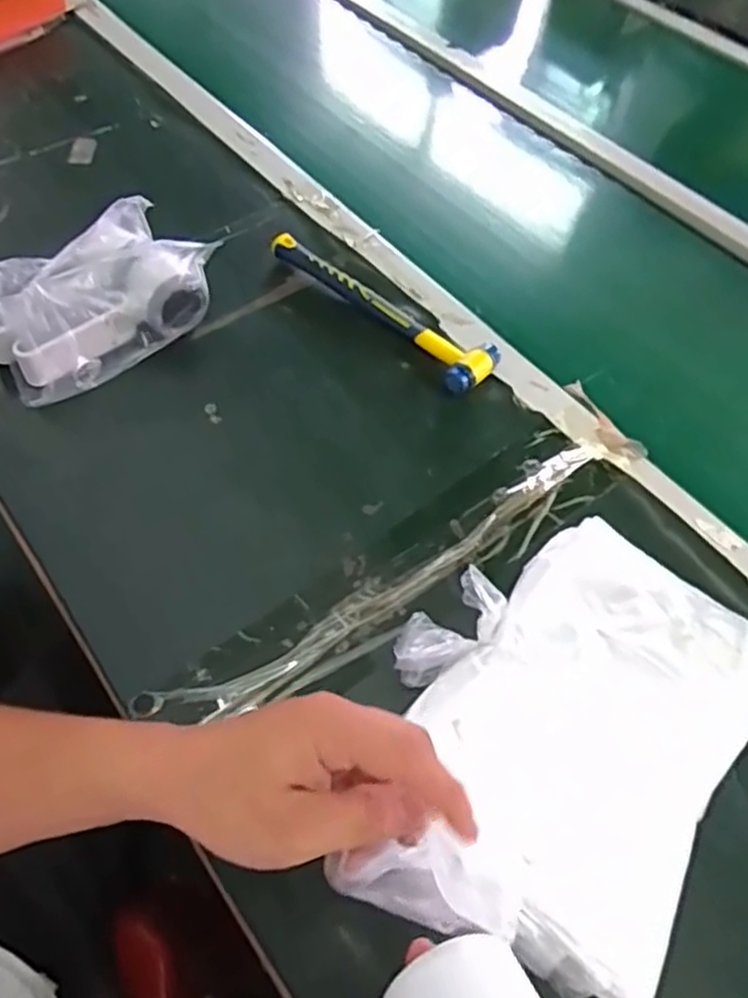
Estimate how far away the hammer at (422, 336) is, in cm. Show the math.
Edges: (271, 251), (493, 373)
Actual size across the view ≈ 23.4 cm
Size in pixels = √((493 − 271)² + (373 − 251)²) = 253 px
Focal length ≈ 730 px
Depth = focal length × actual size ÷ size in pixels = 730 × 23.4 ÷ 253 = 67.5 cm
